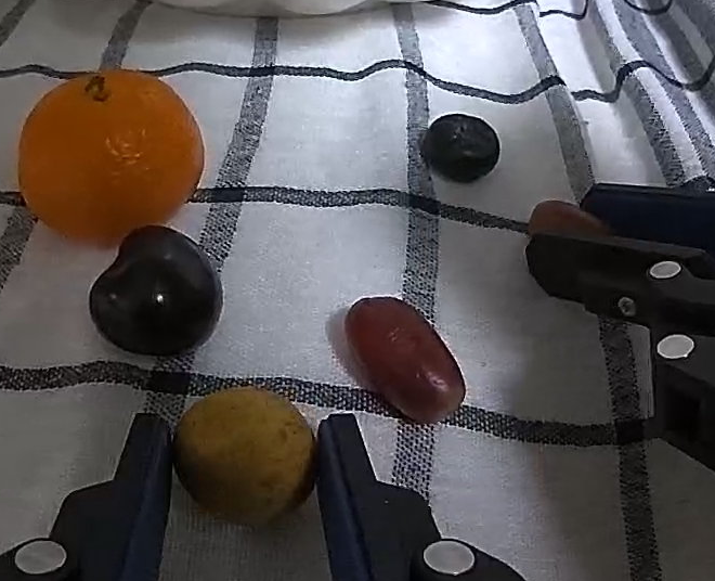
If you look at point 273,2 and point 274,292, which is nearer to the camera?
point 274,292

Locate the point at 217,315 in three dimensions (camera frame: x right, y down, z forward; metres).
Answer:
(-0.031, 0.006, 0.145)

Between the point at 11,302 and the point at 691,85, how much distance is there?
264 mm

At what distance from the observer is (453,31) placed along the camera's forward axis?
247 millimetres

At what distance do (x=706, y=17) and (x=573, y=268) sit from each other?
16.5cm

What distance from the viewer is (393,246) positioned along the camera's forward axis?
0.585 ft

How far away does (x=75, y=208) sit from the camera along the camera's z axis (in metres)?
0.15

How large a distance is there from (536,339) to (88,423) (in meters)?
0.11

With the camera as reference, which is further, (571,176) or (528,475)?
(571,176)

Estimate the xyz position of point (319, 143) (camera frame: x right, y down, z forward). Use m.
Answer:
(-0.011, -0.044, 0.199)

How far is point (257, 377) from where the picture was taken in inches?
5.86

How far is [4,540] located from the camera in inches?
4.52

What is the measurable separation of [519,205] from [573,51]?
0.11m

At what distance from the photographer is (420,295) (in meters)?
0.17

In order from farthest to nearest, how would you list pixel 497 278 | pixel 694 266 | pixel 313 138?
pixel 313 138
pixel 497 278
pixel 694 266

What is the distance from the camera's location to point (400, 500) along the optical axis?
0.10 metres

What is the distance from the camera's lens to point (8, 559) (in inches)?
2.75

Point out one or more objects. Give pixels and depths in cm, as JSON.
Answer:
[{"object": "reddish fruit", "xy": [555, 217], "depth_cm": 17.8}, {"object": "yellow fruit", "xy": [244, 455], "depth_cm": 11.2}]
